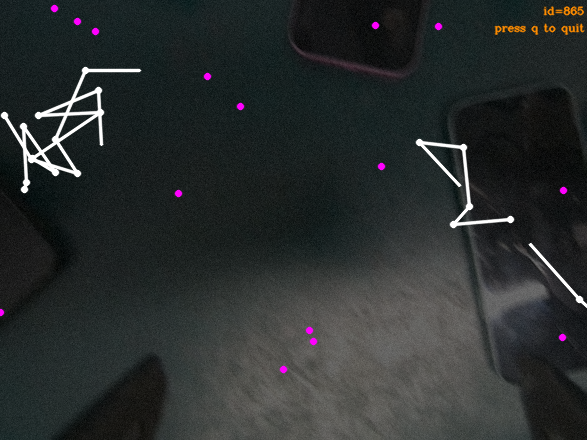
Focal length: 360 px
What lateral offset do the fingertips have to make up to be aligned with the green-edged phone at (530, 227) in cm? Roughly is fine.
11cm right
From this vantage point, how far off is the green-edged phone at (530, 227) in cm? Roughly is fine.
20cm
